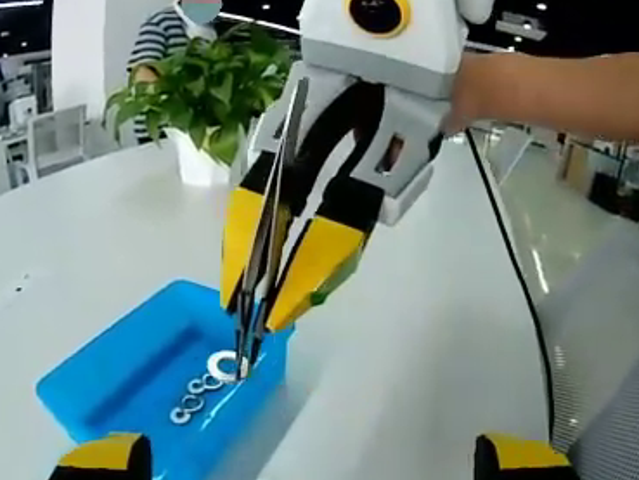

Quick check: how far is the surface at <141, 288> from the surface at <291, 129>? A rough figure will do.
32 centimetres
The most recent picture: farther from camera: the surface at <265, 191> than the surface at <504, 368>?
no
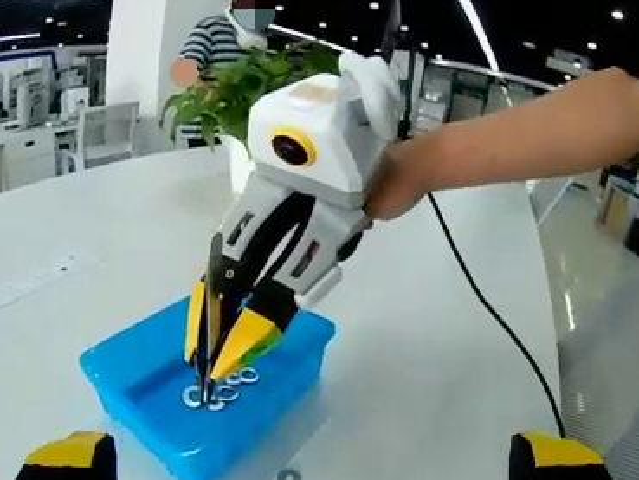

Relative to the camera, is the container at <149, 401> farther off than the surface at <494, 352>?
no
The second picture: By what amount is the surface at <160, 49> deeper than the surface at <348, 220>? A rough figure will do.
248 centimetres
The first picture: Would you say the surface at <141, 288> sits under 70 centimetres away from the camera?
yes
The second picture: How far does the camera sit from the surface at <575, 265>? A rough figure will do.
281 centimetres
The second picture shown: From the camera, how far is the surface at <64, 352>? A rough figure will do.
27 centimetres
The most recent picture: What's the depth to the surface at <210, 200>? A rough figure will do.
72 centimetres
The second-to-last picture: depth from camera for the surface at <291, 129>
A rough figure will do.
16 centimetres
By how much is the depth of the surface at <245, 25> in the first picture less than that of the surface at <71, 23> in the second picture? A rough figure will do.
323 centimetres
